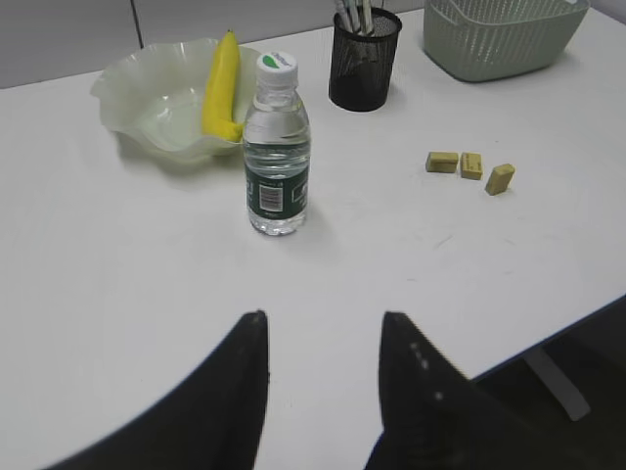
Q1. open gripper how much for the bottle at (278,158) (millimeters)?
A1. 56 mm.

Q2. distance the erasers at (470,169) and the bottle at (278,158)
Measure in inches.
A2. 9.6 in.

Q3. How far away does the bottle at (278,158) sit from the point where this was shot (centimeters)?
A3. 39.7 cm.

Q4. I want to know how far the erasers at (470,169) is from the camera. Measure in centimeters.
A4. 53.2 cm.

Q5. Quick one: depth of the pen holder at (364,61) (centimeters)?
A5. 57.0 cm.

